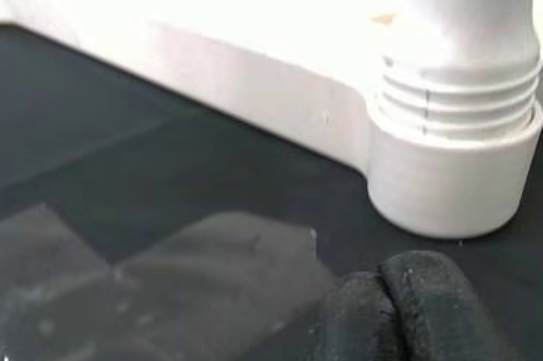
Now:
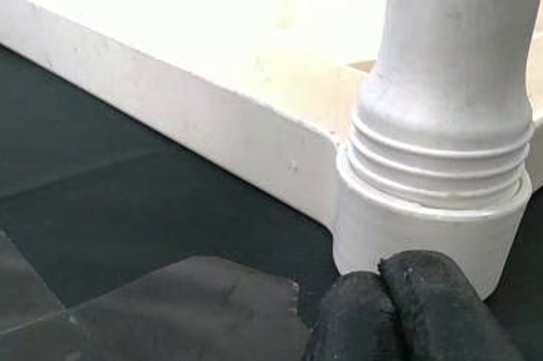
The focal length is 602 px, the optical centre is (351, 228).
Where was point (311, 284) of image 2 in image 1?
[327, 229]
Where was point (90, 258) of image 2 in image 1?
[126, 222]
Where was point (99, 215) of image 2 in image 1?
[128, 183]
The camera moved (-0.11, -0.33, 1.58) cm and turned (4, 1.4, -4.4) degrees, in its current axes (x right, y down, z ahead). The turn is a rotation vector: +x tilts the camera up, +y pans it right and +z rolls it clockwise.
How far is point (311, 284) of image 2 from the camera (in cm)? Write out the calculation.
In image 1: (327, 229)
Lens distortion: small
Corrected for the turn = (327, 229) rotated by (-4, -1.4, 4.4) degrees = (311, 269)
Disparity in y = 269 − 284 = -15 px
Pixels from centre = 269 − 228 = 41 px
Depth = (focal length × move down − pixels from centre × move ahead) / disparity = (602 × (-0.33) − 41 × 1.58) / (-15) = (-198.66 − 64.78) / (-15) = -263.44 / (-15) = 17.6 cm
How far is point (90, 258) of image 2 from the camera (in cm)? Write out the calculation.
In image 1: (126, 222)
Lens distortion: small
Corrected for the turn = (126, 222) rotated by (-4, -1.4, 4.4) degrees = (108, 246)
Disparity in x = 108 − 90 = 18 px
Pixels from centre = 108 − 351 = -243 px
Depth = (focal length × move right − pixels from centre × move ahead) / disparity = (602 × (-0.11) − (-243) × 1.58) / 18 = (-66.22 − (-383.94)) / 18 = 317.72 / 18 = 17.7 cm
